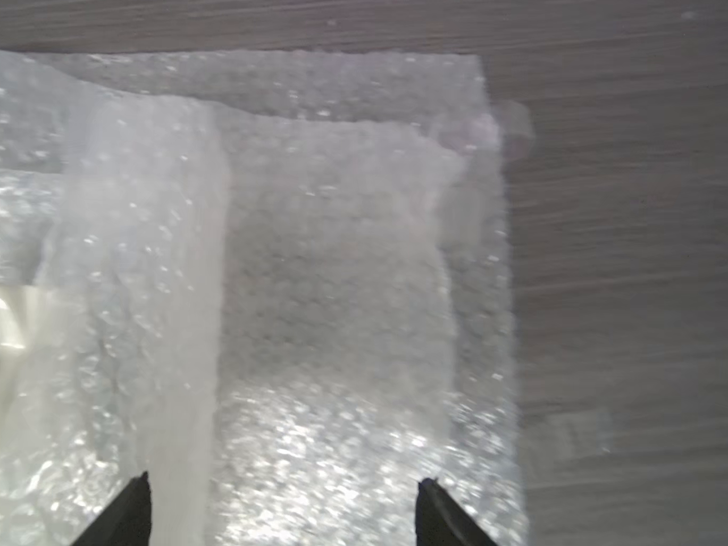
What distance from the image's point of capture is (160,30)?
0.182 meters

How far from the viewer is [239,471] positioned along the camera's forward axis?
0.155 meters

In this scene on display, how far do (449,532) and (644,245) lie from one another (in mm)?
197

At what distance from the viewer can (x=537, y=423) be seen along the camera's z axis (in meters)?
0.192

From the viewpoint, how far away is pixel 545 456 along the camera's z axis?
0.190 meters

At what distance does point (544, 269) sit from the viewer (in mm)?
206

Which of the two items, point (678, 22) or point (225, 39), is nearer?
point (225, 39)

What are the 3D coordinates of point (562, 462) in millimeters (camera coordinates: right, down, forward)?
(92, 86, 192)

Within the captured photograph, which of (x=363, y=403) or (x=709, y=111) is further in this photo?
(x=709, y=111)

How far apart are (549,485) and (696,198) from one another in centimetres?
16.0

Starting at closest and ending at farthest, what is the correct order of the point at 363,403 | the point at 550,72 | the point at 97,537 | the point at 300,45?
the point at 97,537 → the point at 363,403 → the point at 300,45 → the point at 550,72

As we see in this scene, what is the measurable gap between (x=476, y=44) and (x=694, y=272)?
0.157 meters

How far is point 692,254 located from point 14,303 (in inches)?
12.69

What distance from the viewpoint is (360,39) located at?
205 mm

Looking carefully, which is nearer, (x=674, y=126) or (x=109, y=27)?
(x=109, y=27)

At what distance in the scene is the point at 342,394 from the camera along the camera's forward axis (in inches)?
6.60

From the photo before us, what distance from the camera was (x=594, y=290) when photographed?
210 mm

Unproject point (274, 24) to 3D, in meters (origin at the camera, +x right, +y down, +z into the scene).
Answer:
(-0.051, -0.127, 0.196)

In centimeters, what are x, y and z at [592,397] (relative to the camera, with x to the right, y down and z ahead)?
(10.8, 5.8, 20.0)

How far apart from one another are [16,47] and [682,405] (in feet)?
1.254

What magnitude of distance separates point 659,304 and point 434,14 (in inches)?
7.27

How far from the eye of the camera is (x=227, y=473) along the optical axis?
153 millimetres

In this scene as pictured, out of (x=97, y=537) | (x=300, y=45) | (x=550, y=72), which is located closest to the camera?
(x=97, y=537)
